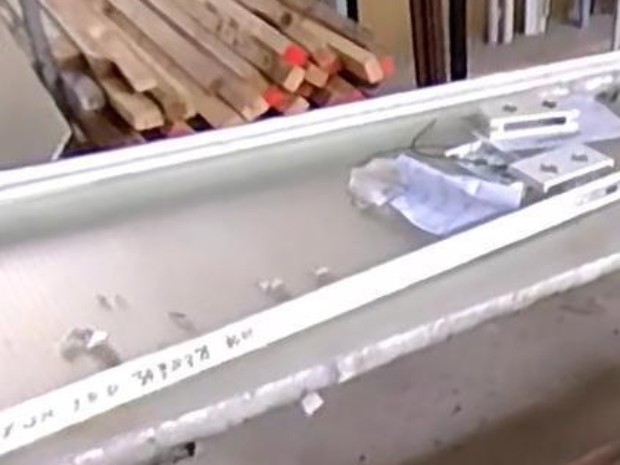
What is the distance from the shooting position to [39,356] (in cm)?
139.5

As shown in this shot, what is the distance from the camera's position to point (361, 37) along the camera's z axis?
8.871ft

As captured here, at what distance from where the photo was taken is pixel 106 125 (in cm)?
252.2

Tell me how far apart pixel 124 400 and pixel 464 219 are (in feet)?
2.110

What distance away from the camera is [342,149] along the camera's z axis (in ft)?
6.410

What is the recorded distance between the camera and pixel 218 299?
57.41 inches

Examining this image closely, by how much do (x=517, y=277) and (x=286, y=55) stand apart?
118.3 cm

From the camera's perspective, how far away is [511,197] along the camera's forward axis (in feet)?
5.272

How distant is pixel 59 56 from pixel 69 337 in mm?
1411

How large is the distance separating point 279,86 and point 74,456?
1.417 meters

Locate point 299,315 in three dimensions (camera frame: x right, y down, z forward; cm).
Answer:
(-0.9, 11.2, 133.6)

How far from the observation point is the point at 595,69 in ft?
7.274

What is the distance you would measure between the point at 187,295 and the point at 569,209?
62.1 centimetres

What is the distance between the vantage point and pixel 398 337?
135.8 cm

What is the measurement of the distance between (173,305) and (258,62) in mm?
1173

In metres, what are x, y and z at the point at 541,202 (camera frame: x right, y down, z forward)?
(0.384, -0.055, 1.589)

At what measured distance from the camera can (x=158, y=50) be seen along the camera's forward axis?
274.6cm

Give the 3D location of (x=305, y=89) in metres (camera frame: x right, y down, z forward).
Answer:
(0.005, -0.354, 2.528)
